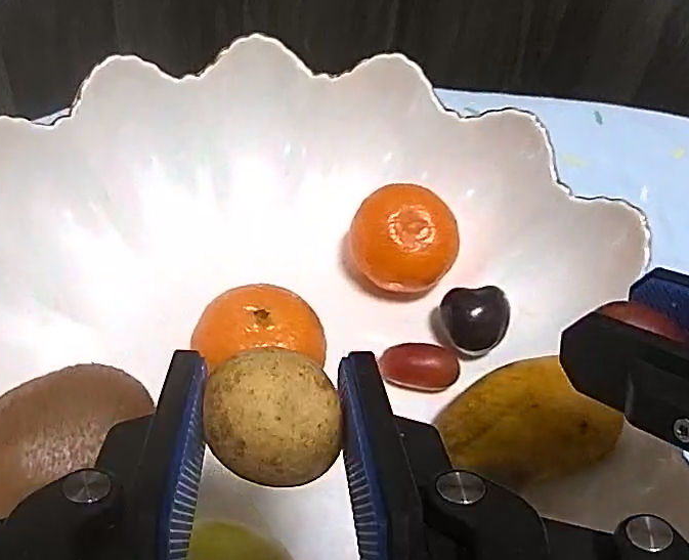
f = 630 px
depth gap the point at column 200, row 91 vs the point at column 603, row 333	13 cm
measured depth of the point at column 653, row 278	14 cm
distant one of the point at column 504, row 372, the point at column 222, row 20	the point at column 222, row 20
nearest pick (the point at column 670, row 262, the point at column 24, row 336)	the point at column 24, row 336
